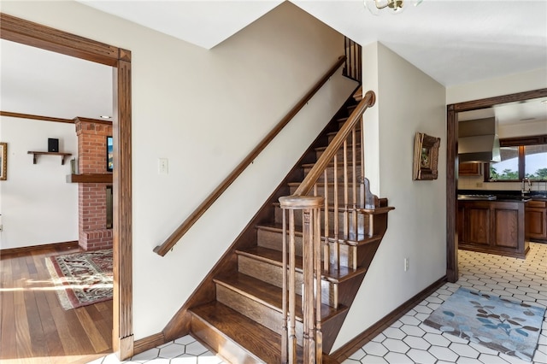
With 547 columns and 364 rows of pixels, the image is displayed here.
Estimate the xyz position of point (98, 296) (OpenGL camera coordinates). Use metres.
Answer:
(-1.70, -1.11, -2.84)

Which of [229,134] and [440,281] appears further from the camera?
[440,281]

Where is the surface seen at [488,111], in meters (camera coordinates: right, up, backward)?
(3.36, 1.10, -4.58)

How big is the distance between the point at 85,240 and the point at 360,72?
511 centimetres

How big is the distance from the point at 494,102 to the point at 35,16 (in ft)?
12.7

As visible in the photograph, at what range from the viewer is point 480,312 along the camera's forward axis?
2531mm

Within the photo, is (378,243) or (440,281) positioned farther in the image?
(440,281)

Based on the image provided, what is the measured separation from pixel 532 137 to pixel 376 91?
5658mm

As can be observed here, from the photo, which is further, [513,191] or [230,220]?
[513,191]

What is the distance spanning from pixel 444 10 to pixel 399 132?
93 cm

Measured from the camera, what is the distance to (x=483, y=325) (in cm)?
230

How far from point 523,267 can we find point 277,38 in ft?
13.9

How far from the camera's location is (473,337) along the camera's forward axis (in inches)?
83.6

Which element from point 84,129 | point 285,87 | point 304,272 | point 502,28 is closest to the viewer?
point 304,272

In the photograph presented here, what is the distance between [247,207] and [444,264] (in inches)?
93.5

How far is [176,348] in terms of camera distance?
1955mm

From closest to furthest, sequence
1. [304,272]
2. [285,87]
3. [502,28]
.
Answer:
[304,272], [502,28], [285,87]

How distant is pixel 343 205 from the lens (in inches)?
94.5

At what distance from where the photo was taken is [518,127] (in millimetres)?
6000

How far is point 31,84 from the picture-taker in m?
3.41

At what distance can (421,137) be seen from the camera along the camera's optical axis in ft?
8.78

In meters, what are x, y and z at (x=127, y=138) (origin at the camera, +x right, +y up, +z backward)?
(-0.92, 0.27, -1.84)

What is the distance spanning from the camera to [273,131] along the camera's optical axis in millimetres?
2707
